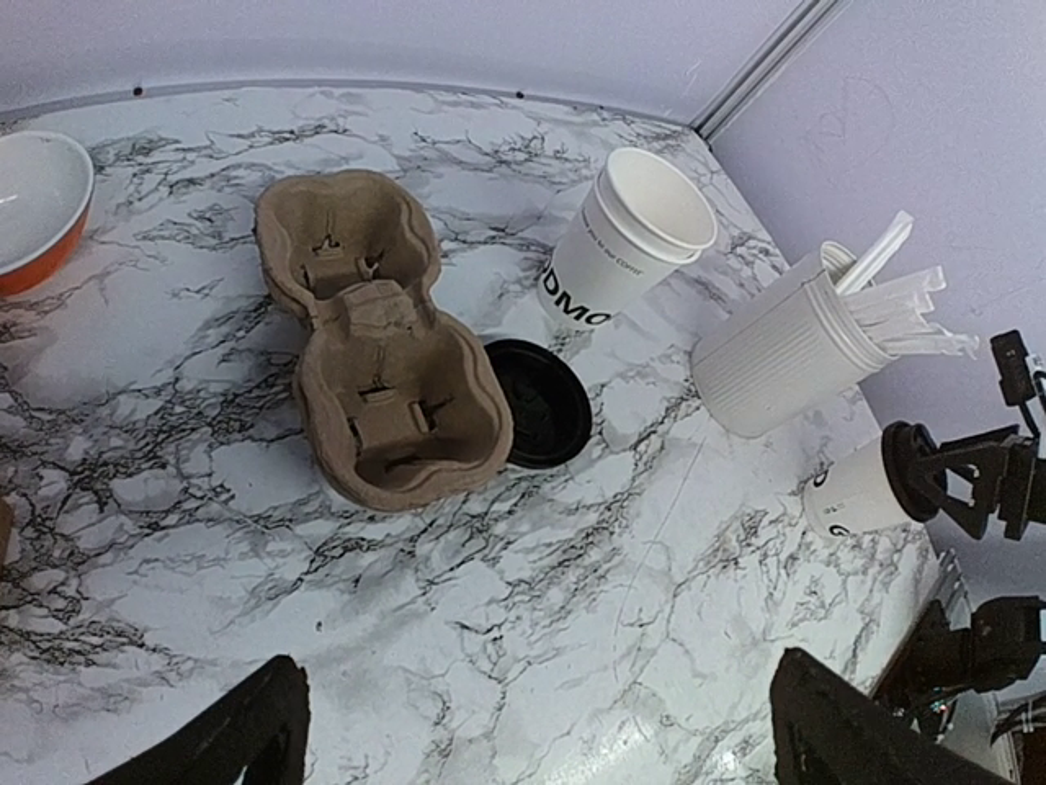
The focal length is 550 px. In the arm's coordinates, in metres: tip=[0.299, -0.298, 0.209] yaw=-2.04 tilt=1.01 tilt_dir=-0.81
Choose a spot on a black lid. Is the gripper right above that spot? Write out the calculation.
Black lid: pixel (543, 391)
Spot straight below the gripper: (357, 676)
Offset right in the picture: about 0.107 m
Offset up in the picture: about 0.189 m
Picture right, in the arm's axes = (cos(yaw), sin(yaw)) = (cos(-2.04), sin(-2.04)) = (-0.452, -0.892)
Picture up, in the arm's axes = (-sin(yaw), cos(yaw)) = (0.892, -0.452)
Move = offset right * picture right + offset up * picture up = 0.107 * (-0.452, -0.892) + 0.189 * (0.892, -0.452) = (0.120, -0.181) m
Target = tip + move = (0.299, -0.298) + (0.120, -0.181) = (0.419, -0.479) m
Length of the move = sqrt(0.120^2 + (-0.181)^2) = 0.217 m
Lined up (within 0.02 m)? 0.217 >= 0.02, so no
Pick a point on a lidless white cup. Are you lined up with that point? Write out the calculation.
Lidless white cup: pixel (644, 221)
Spot straight below the gripper: (357, 676)
Offset right in the picture: about 0.112 m
Offset up in the picture: about 0.244 m
Picture right, in the arm's axes = (cos(yaw), sin(yaw)) = (cos(-2.04), sin(-2.04)) = (-0.452, -0.892)
Picture up, in the arm's axes = (-sin(yaw), cos(yaw)) = (0.892, -0.452)
Move = offset right * picture right + offset up * picture up = 0.112 * (-0.452, -0.892) + 0.244 * (0.892, -0.452) = (0.167, -0.210) m
Target = tip + move = (0.299, -0.298) + (0.167, -0.210) = (0.466, -0.508) m
Length of the move = sqrt(0.167^2 + (-0.210)^2) = 0.268 m
Lined up (within 0.02 m)? 0.268 >= 0.02, so no
